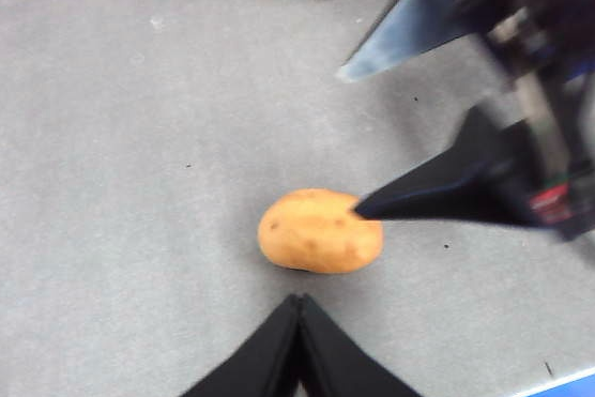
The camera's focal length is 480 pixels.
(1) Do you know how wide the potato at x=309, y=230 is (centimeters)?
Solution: I'd say 6 cm.
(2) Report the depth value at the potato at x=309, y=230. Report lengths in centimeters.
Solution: Roughly 32 cm.
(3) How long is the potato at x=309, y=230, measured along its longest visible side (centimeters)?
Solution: My estimate is 9 cm.
